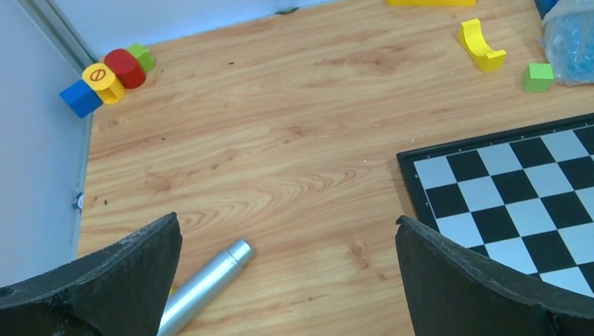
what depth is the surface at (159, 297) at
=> 12.3 centimeters
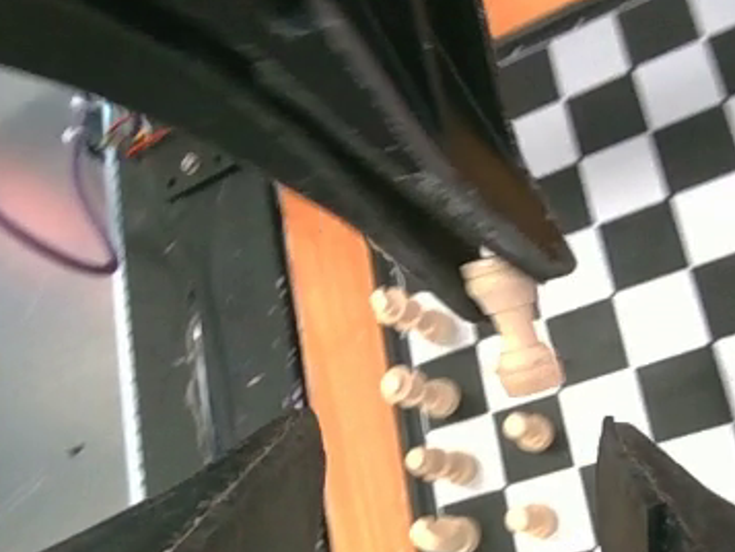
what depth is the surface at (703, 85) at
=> 39.7 centimeters
